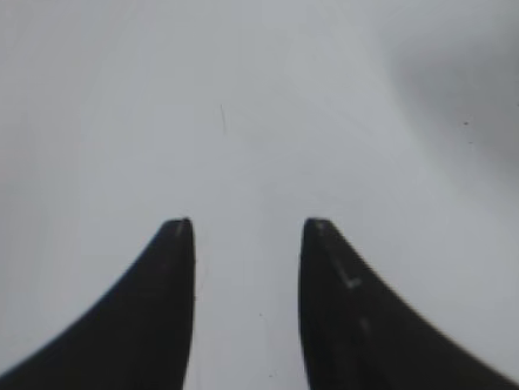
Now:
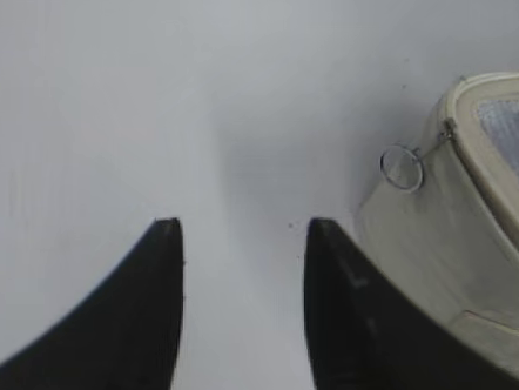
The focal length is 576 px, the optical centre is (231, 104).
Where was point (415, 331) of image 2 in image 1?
on the gripper
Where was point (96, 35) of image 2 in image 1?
out of view
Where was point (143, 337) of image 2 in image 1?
on the gripper
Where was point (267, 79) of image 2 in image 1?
[430, 9]
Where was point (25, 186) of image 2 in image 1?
[226, 100]
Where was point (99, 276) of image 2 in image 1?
[291, 159]
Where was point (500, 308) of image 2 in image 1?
out of view
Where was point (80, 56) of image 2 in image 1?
[261, 9]
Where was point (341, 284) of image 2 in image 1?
on the gripper
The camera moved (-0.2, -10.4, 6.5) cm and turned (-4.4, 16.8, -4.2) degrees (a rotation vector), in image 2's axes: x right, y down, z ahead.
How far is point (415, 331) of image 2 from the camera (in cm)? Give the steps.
Same point in image 1: it moves with the camera, so can't triangulate
Depth ≈ 7.8 cm
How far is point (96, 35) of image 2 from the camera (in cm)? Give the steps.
Same point in image 1: out of view, so can't triangulate
Depth ≈ 51.4 cm
